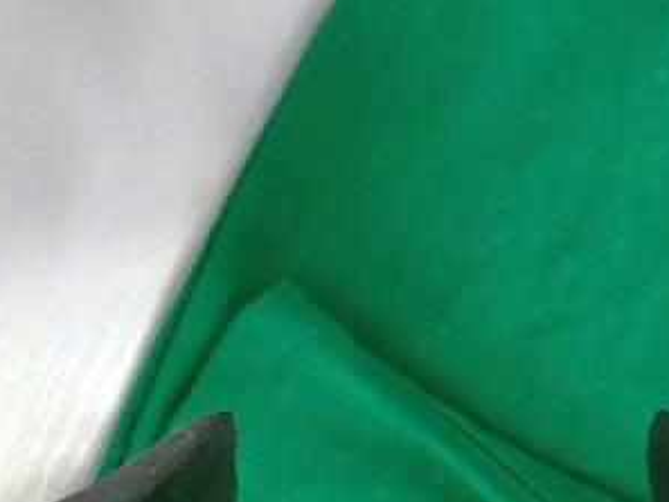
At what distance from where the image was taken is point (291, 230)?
7.51 inches

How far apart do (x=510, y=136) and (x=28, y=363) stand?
0.113 m

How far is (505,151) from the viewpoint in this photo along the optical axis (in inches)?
7.58

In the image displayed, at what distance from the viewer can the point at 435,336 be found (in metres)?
0.198

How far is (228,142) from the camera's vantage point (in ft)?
0.617

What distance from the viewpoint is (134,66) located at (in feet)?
0.604

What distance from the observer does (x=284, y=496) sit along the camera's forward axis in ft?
0.650

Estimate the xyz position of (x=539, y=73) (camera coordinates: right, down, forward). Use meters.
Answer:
(0.044, -0.039, 0.191)

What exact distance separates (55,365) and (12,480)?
27mm

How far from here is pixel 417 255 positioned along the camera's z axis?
19.4 cm

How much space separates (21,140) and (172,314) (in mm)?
45

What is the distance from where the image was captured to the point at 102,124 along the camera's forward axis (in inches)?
7.29

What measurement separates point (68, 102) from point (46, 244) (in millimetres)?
29

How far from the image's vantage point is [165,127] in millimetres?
186

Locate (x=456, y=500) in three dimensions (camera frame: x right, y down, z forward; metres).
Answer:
(0.028, 0.059, 0.203)

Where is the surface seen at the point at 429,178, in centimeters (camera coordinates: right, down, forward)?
(2.0, -1.6, 19.2)

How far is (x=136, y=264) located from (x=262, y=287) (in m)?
0.026

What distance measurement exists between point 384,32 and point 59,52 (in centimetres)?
6.4
